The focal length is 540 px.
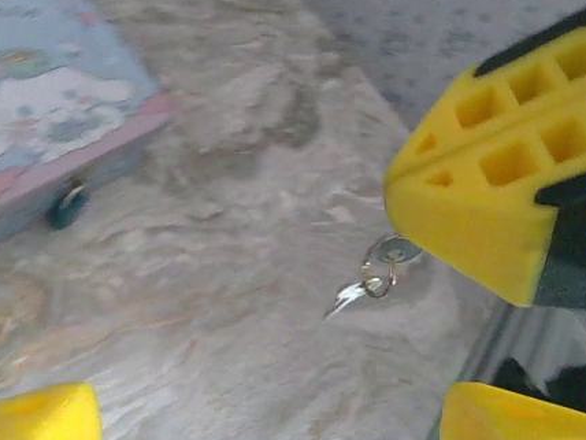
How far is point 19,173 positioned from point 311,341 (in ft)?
0.892

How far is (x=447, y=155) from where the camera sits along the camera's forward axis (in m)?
0.090

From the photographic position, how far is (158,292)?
1.284 ft

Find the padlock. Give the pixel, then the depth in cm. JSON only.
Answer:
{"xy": [67, 206], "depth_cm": 34.6}

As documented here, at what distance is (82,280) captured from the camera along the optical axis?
0.360 m

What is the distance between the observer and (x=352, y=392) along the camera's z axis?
1.512ft

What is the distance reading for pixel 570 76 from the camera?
0.275 feet

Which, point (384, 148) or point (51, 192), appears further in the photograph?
point (384, 148)

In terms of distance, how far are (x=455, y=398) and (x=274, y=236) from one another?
404mm

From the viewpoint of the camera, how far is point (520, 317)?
0.680 meters

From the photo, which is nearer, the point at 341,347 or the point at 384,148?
the point at 341,347

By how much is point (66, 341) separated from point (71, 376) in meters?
0.022

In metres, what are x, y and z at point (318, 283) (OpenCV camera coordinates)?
(0.022, 0.057, 0.497)

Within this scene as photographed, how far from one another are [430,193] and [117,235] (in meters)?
0.337

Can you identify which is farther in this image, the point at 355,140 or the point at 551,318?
the point at 551,318

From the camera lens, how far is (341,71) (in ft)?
2.303

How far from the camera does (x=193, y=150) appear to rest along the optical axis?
1.573 ft

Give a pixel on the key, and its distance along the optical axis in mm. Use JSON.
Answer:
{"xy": [373, 280], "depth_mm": 545}

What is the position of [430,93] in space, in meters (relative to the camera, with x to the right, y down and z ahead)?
(0.190, -0.175, 0.756)
